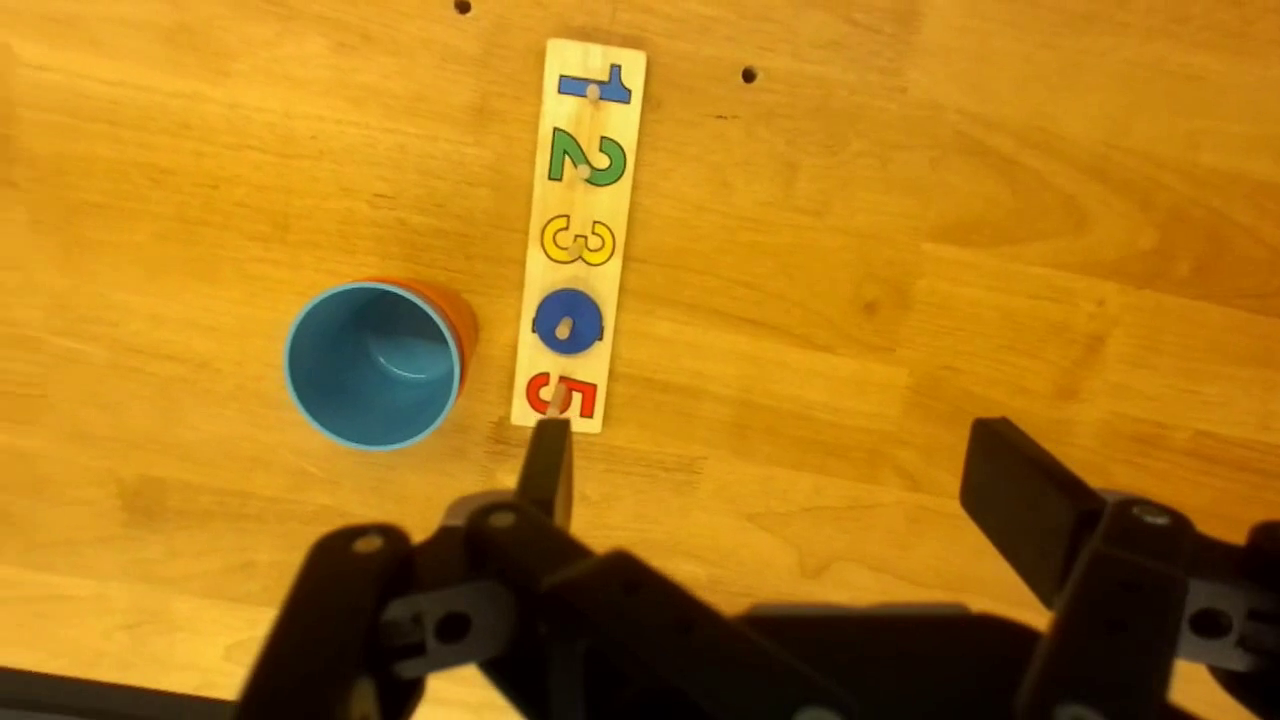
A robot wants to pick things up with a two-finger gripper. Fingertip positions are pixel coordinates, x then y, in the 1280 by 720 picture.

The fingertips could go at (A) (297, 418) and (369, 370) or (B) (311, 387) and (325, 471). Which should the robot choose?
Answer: A

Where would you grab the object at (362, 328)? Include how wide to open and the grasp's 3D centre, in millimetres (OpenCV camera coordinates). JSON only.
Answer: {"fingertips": [[399, 313], [413, 253]], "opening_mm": 32, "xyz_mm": [-122, -42, 381]}

